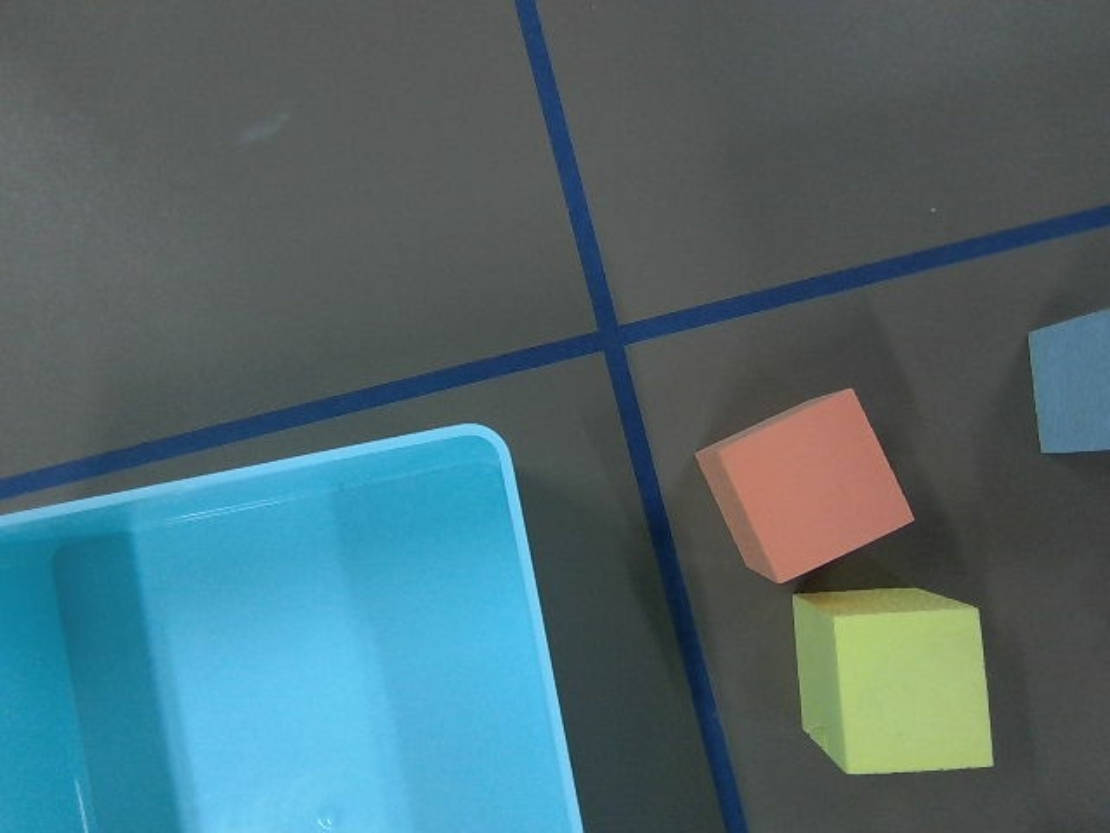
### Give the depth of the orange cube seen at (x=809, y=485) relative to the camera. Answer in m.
about 0.329 meters

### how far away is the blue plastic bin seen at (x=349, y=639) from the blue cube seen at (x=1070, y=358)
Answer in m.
about 0.357 meters

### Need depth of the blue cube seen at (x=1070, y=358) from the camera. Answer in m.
about 0.363 meters

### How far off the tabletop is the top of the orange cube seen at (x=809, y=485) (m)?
about 0.059 meters

